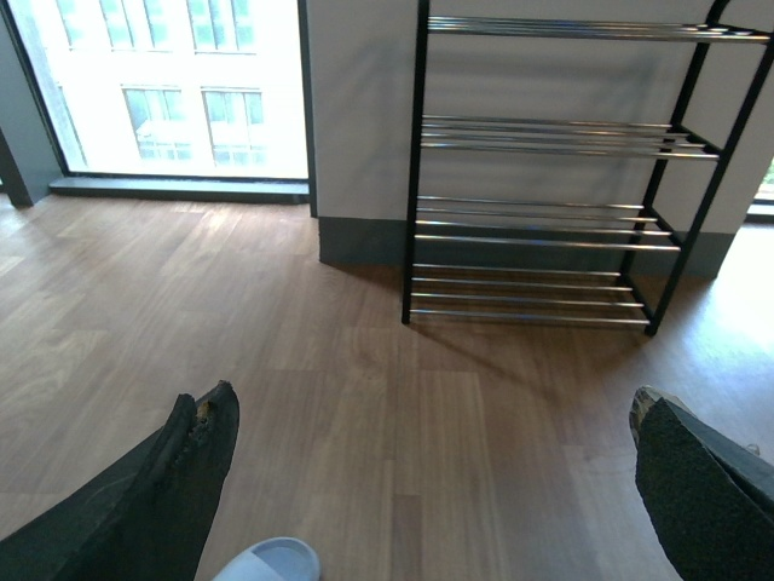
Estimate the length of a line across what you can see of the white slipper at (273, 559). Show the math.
True size ≈ 9.6 cm
Edges: (232, 559), (318, 559)
Apparent size = 318 − 232 = 86 px
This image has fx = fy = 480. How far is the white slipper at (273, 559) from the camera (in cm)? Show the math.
Distance = focal length × true size ÷ apparent size = 480 × 9.6 ÷ 86 = 53.6 cm
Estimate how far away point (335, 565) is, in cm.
56.1
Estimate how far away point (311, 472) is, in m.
0.661
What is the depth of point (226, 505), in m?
0.620
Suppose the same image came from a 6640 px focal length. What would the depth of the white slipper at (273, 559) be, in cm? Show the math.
Distance = focal length × true size ÷ apparent size = 6640 × 9.6 ÷ 86 = 741.2 cm
